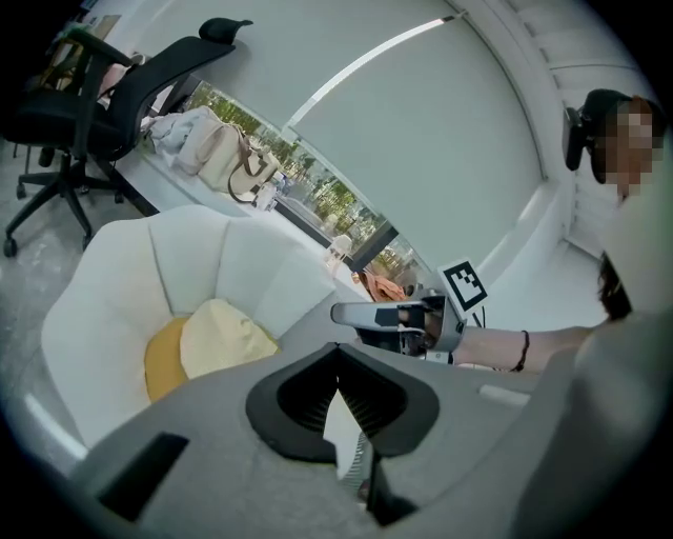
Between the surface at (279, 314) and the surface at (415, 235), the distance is 92.5cm.
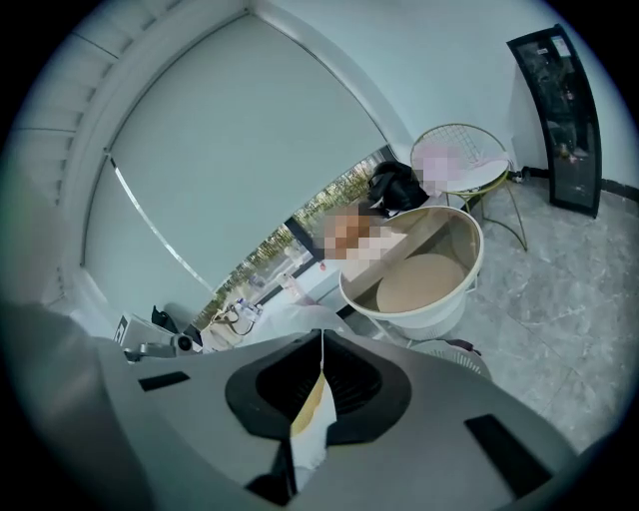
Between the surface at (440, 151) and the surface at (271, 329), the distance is 141.6cm.
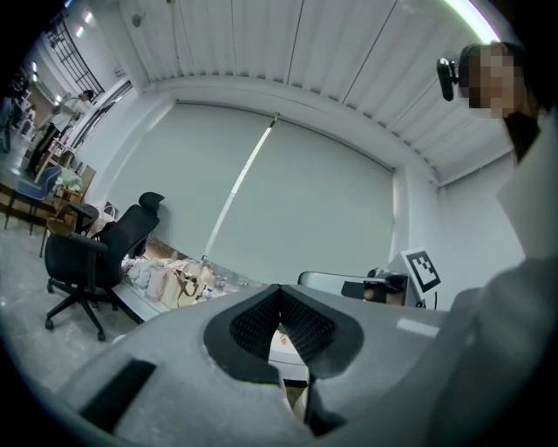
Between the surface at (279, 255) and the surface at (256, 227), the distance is 30.0cm.
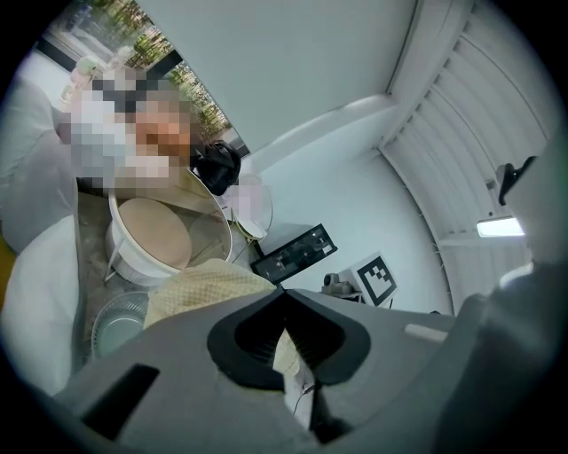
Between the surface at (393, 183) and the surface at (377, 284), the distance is 260.1cm.
